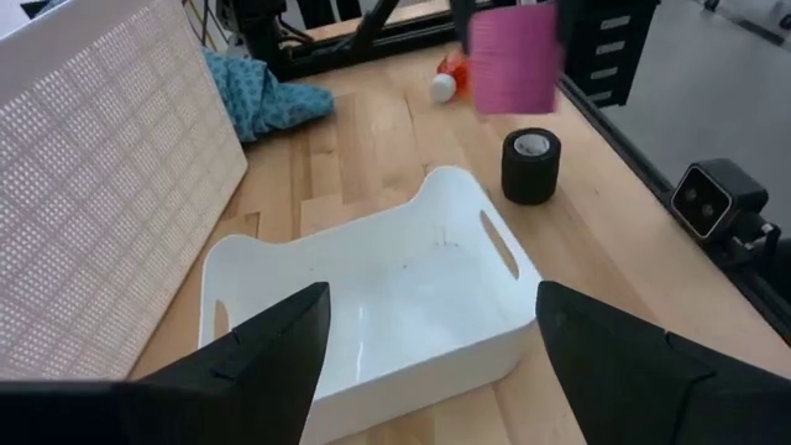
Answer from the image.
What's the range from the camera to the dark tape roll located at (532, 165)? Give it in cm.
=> 33.2cm
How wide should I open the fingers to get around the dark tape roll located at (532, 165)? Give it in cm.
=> 4.7cm
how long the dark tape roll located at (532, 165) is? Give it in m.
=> 0.068m
